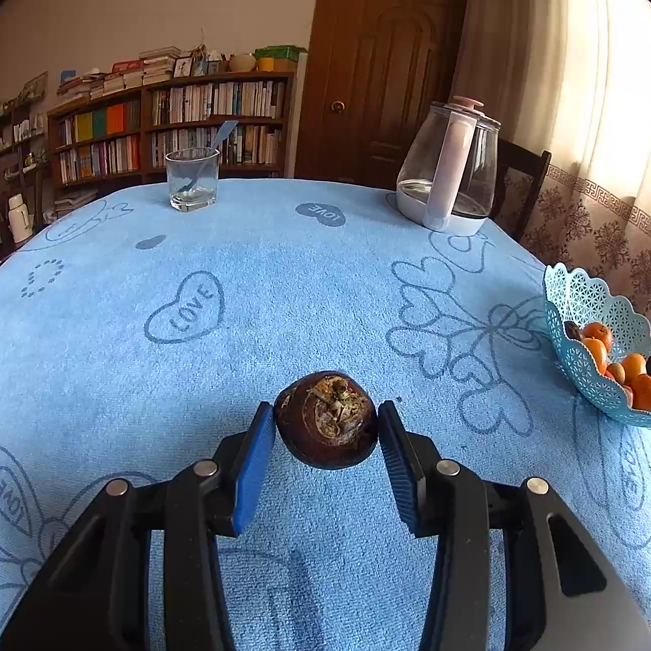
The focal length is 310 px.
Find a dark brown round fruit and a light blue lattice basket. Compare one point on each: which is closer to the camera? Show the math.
Dark brown round fruit: at (325, 416), depth ~ 10.9 cm
Light blue lattice basket: at (581, 299), depth ~ 27.3 cm
Comparison: 10.9 < 27.3
Closer to the camera: dark brown round fruit
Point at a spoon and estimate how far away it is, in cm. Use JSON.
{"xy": [228, 127], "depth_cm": 29.3}
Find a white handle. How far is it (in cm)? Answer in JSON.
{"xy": [458, 134], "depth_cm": 27.9}
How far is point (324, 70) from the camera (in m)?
1.25
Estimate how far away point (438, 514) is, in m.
0.07
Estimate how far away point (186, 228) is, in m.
0.31
